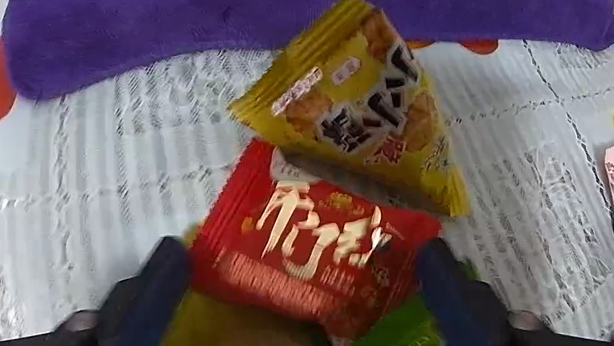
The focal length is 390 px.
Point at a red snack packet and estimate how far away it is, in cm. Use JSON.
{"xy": [290, 243], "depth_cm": 10.8}
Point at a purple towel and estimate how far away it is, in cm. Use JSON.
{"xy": [81, 19], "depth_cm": 12.1}
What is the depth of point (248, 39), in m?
0.154
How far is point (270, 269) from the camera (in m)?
0.105
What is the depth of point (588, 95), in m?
0.192
